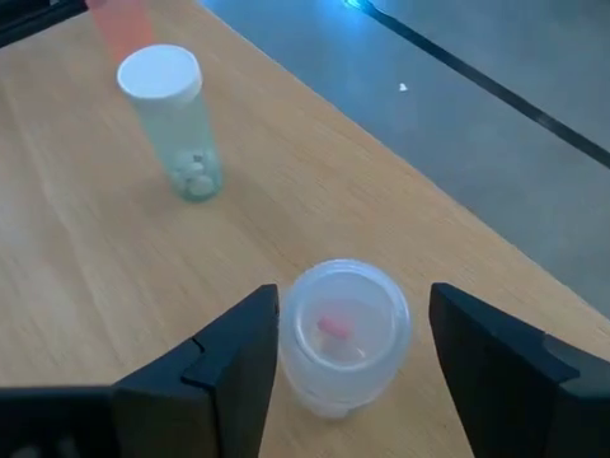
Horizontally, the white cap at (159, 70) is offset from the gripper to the left.
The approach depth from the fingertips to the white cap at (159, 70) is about 0.046 m.
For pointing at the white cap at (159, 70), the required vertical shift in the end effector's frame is up.
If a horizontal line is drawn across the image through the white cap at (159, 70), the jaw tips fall below it.
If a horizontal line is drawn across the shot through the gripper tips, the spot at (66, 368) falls below it.
